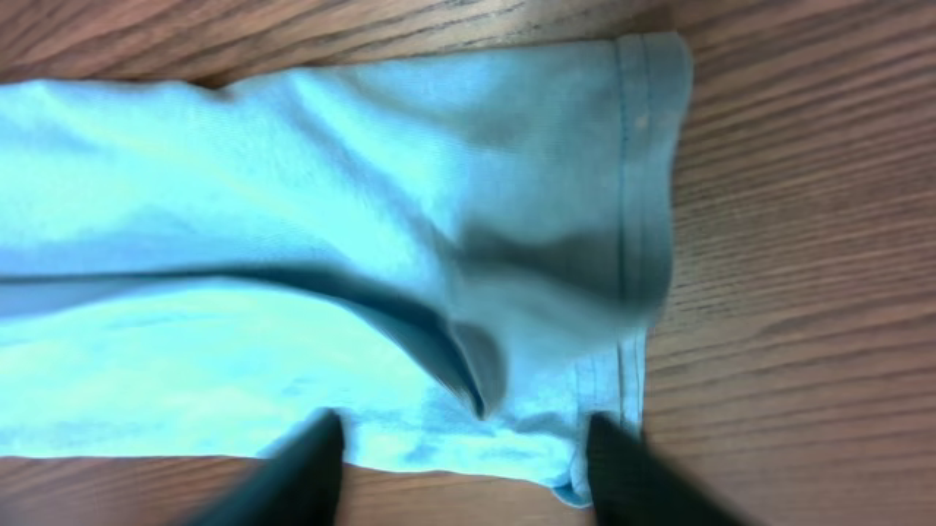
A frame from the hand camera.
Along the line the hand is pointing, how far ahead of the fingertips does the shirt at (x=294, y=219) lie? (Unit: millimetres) 90
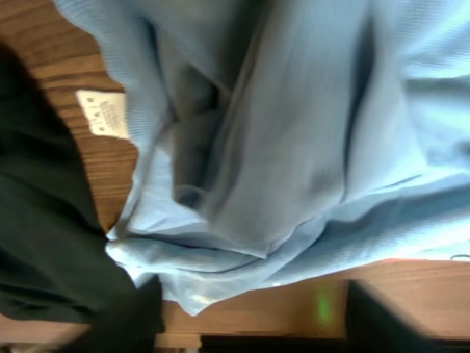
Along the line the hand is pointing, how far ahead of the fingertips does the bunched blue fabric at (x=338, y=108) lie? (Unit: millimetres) 35
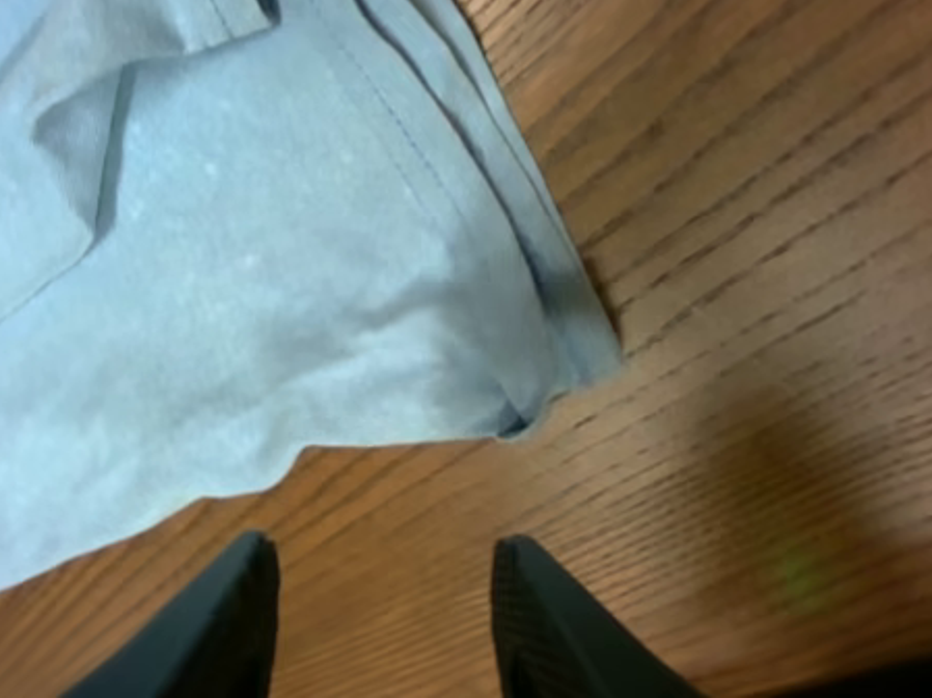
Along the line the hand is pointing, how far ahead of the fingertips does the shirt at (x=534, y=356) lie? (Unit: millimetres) 76
